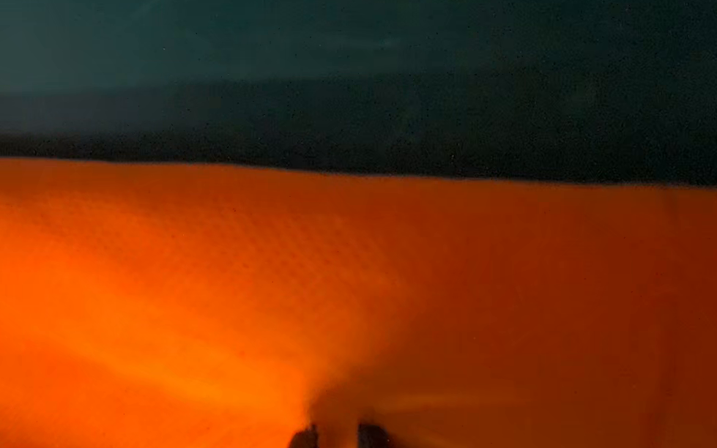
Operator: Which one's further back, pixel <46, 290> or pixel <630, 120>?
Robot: pixel <46, 290>
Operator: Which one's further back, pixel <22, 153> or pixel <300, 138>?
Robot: pixel <22, 153>
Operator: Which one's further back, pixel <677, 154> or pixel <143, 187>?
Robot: pixel <143, 187>
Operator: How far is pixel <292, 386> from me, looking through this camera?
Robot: Depth: 9.5 centimeters.
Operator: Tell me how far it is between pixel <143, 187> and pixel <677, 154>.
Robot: Just about 8.7 centimeters.
